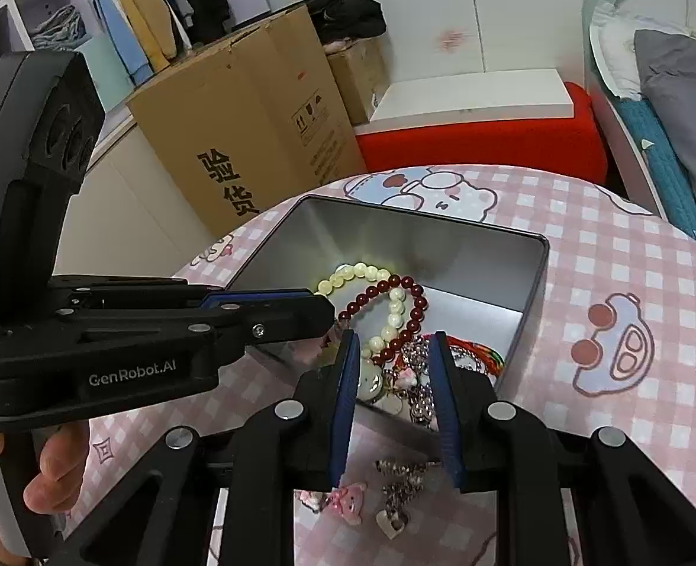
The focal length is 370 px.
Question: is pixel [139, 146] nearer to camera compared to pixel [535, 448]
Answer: No.

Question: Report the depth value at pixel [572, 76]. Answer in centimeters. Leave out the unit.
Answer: 96.0

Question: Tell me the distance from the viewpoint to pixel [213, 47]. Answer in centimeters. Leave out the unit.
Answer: 66.0

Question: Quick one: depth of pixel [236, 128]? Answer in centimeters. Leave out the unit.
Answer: 73.1

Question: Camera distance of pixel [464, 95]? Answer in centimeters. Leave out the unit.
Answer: 98.9

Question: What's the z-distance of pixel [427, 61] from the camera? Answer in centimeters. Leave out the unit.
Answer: 111.8

